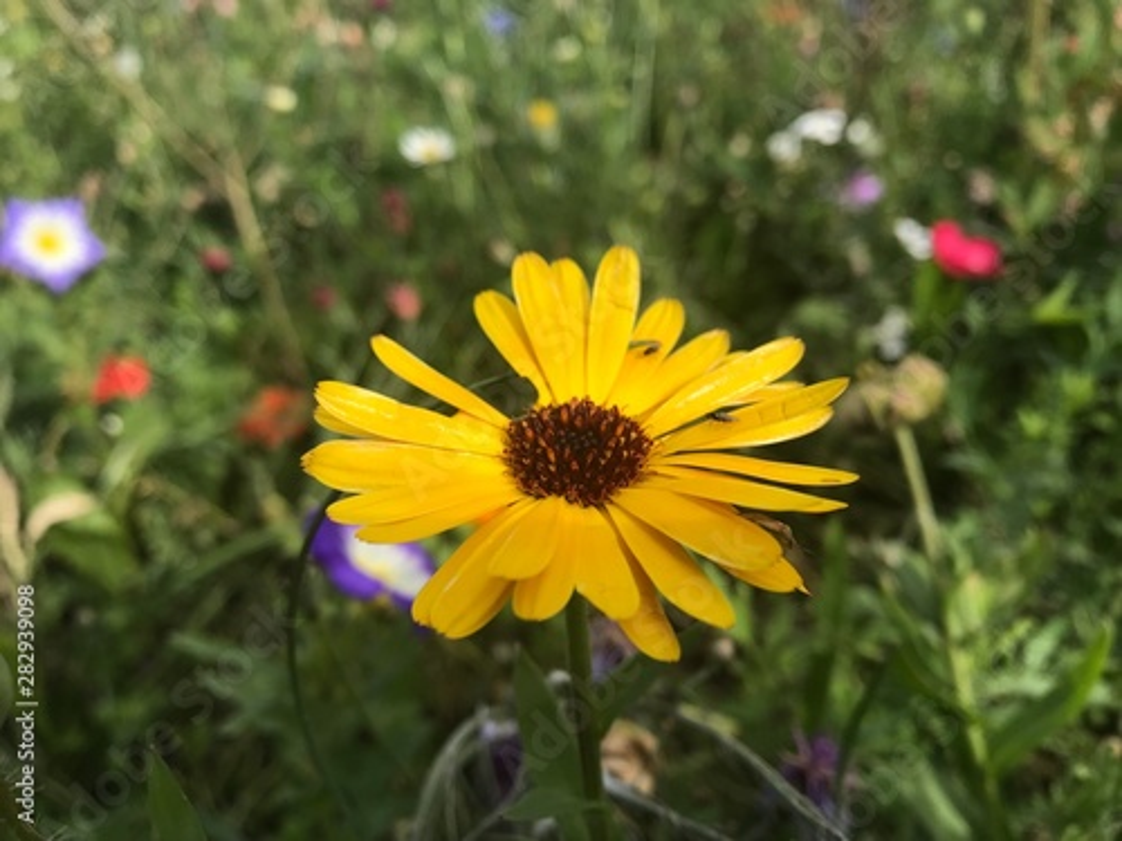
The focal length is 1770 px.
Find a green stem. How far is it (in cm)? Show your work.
Location: (918, 492)
Edge pixels: (900, 424), (939, 561)
Span in the image = √((939 - 900)² + (561 - 424)²) = 142 px
Physical span ≈ 2.4 cm
Depth = focal length × physical span / span in the image = 1770 × 2.4 / 142 = 29.9 cm
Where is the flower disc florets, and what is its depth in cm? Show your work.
Location: (575, 451)
Edge pixels: (503, 454), (649, 451)
Span in the image = √((649 - 503)² + (454 - 451)²) = 146 px
Physical span ≈ 1.7 cm
Depth = focal length × physical span / span in the image = 1770 × 1.7 / 146 = 20.6 cm
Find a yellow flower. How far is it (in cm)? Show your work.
Location: (584, 458)
Edge pixels: (306, 467), (853, 476)
Span in the image = √((853 - 306)² + (476 - 467)²) = 547 px
Physical span ≈ 6.1 cm
Depth = focal length × physical span / span in the image = 1770 × 6.1 / 547 = 19.7 cm
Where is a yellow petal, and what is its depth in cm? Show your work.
Location: (761, 467)
Edge pixels: (660, 458), (856, 481)
Span in the image = √((856 - 660)² + (481 - 458)²) = 197 px
Physical span ≈ 2.1 cm
Depth = focal length × physical span / span in the image = 1770 × 2.1 / 197 = 18.9 cm
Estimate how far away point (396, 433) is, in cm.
19.1
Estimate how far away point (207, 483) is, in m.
0.39
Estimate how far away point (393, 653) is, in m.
0.29
